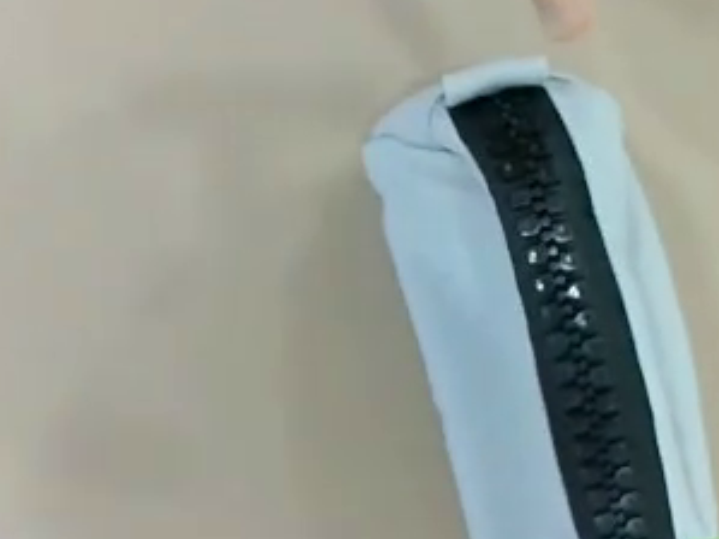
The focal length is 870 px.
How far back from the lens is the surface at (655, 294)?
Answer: 24.1 cm
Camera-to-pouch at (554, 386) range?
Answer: 22.7 cm
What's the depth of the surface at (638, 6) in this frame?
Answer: 29.8 cm
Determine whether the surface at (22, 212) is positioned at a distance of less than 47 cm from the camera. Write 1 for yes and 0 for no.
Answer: 1
